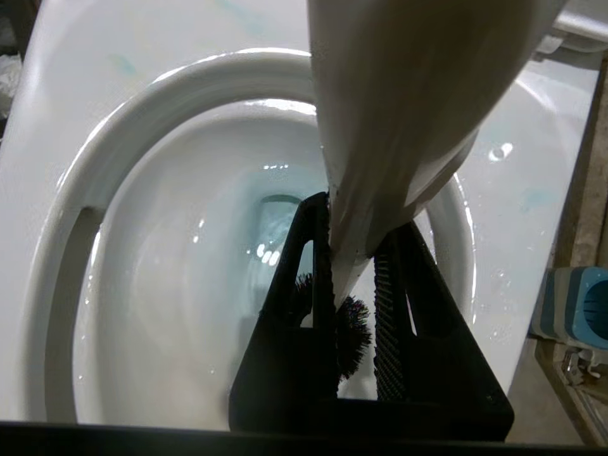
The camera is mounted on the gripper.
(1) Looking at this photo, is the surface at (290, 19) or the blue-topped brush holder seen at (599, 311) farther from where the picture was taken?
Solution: the blue-topped brush holder seen at (599, 311)
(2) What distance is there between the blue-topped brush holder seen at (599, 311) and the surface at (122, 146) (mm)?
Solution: approx. 594 mm
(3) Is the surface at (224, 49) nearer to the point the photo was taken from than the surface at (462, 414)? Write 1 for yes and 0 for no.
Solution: 0
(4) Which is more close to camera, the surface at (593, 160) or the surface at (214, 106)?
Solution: the surface at (214, 106)
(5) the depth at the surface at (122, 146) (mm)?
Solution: approx. 300 mm
